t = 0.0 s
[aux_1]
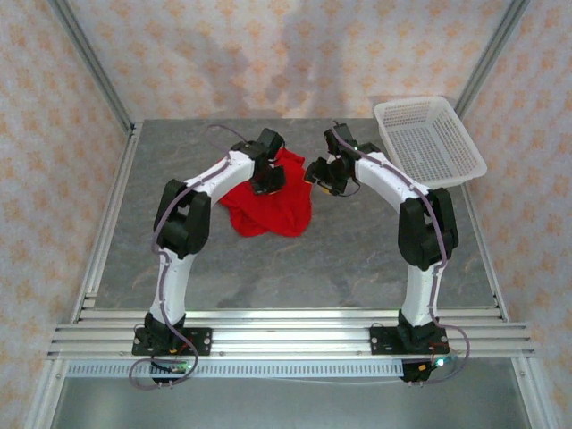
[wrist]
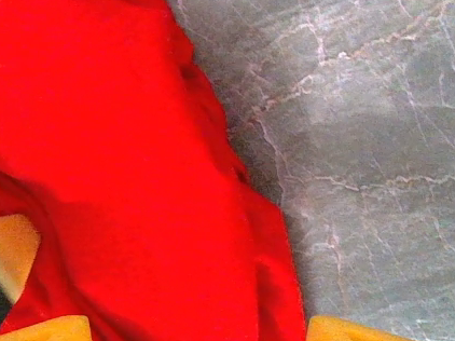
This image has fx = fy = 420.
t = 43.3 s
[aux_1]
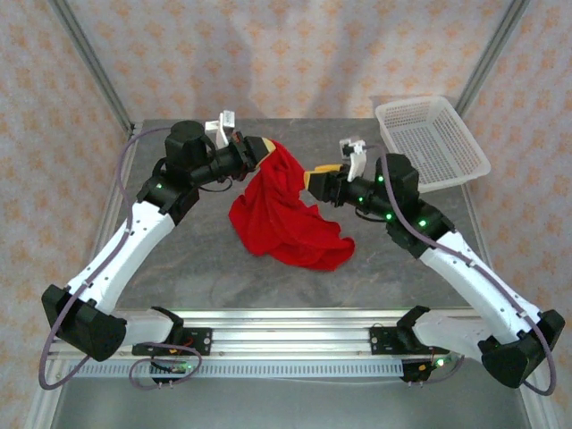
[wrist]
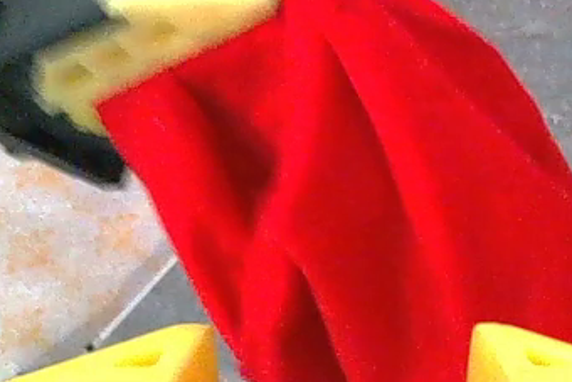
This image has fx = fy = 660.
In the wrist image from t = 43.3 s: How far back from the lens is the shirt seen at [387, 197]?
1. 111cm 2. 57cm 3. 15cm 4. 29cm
3
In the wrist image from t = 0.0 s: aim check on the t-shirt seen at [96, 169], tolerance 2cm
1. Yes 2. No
2
